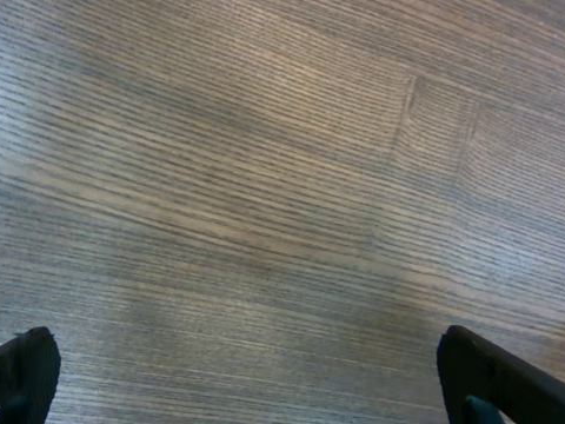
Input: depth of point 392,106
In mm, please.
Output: 178 mm
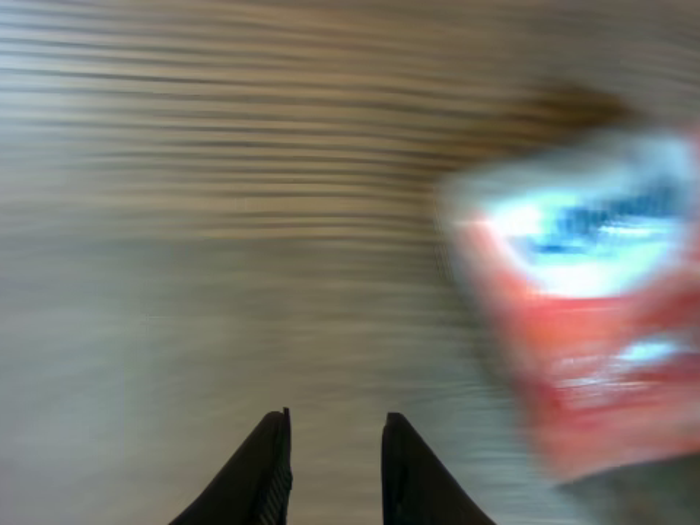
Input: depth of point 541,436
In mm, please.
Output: 144 mm
